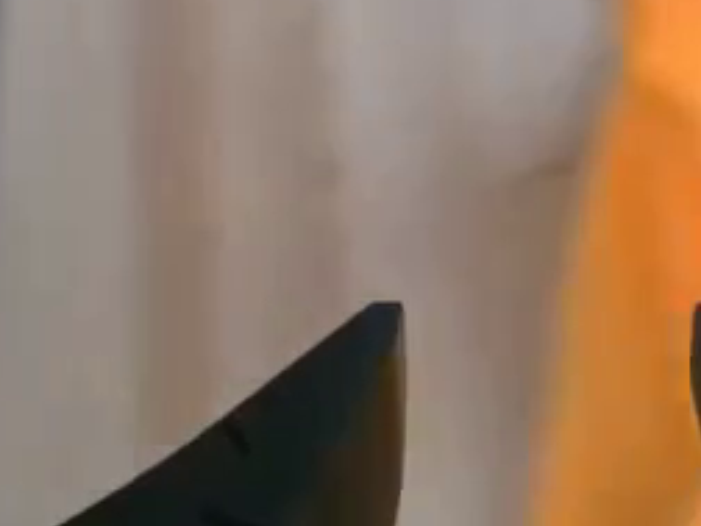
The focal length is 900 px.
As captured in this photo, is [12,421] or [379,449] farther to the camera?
[12,421]

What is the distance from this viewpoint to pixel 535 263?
0.876ft

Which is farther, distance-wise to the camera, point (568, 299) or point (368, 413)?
point (568, 299)

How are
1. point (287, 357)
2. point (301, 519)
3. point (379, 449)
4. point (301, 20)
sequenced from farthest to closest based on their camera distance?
point (301, 20), point (287, 357), point (379, 449), point (301, 519)

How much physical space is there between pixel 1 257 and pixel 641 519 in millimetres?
229

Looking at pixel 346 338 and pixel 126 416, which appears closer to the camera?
pixel 346 338

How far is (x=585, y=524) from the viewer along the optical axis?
238 mm

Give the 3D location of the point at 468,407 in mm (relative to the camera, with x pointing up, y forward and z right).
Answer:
(-41, 260, 34)

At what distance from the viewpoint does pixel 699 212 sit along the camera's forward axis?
0.811 ft

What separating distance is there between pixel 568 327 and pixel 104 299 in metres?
0.153

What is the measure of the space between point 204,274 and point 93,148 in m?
0.071

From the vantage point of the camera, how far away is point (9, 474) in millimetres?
302

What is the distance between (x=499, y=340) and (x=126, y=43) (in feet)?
0.608

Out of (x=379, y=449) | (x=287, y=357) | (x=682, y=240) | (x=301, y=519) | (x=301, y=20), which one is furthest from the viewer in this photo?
(x=301, y=20)

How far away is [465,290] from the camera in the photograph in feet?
0.892

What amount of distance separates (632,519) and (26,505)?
182 millimetres

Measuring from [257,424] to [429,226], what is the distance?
0.694ft

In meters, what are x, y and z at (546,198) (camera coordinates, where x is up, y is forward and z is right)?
(0.020, 0.272, 0.061)

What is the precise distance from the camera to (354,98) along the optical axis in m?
0.307

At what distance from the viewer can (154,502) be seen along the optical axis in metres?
0.064

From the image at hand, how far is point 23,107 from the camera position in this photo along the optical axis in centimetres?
35.3

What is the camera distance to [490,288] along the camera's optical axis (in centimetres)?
27.0

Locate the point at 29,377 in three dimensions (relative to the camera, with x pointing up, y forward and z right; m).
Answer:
(-0.036, 0.312, -0.101)
